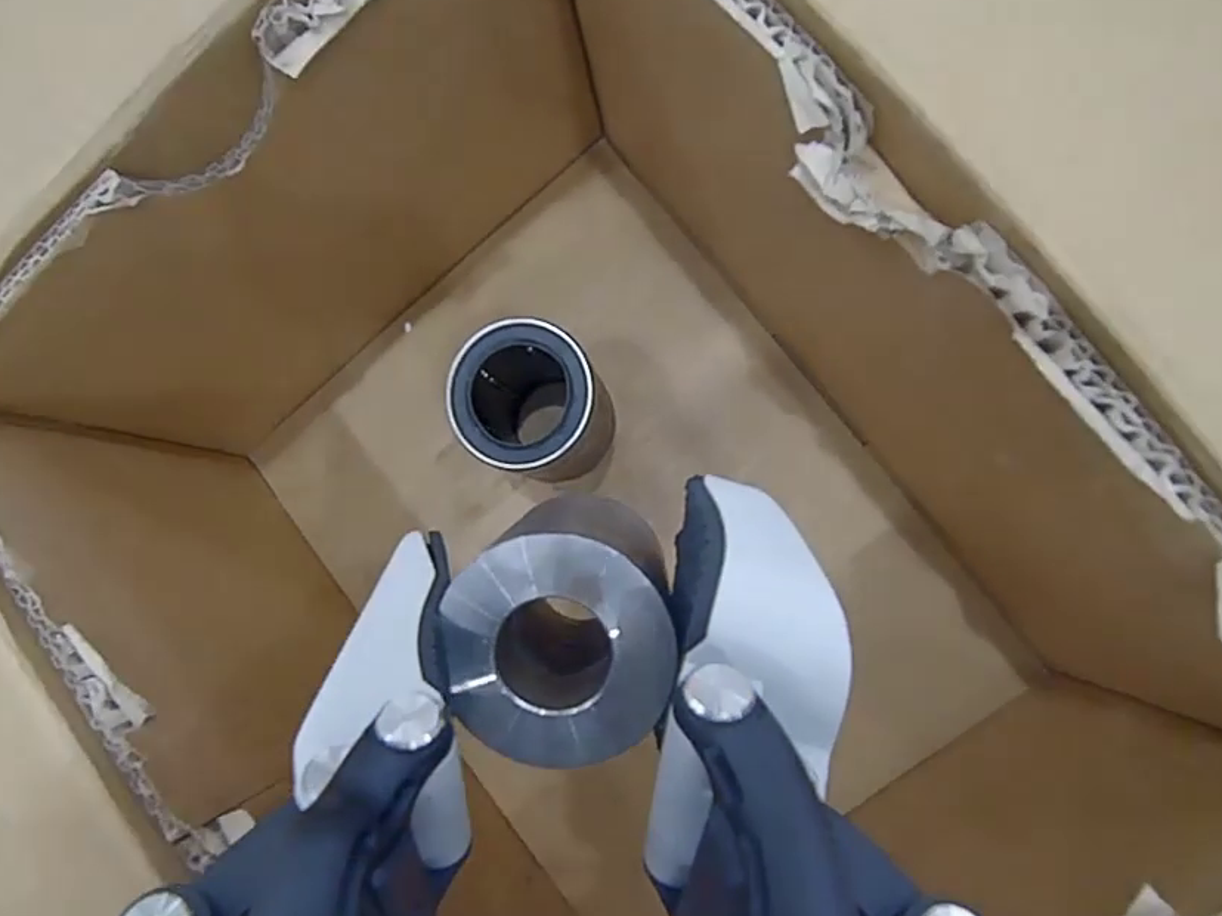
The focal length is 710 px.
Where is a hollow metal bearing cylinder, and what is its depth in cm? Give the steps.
Position in the image: (577, 701)
Edges: (443, 649), (670, 616)
Span in the image = √((670 − 443)² + (649 − 616)²) = 229 px
Actual span ≈ 3.3 cm
Distance from the camera = focal length × actual span / span in the image = 710 × 3.3 / 229 = 10.2 cm
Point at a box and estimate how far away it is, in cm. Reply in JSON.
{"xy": [943, 170], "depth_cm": 13.5}
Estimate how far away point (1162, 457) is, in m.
0.129
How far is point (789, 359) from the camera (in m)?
0.286
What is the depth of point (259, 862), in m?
0.078
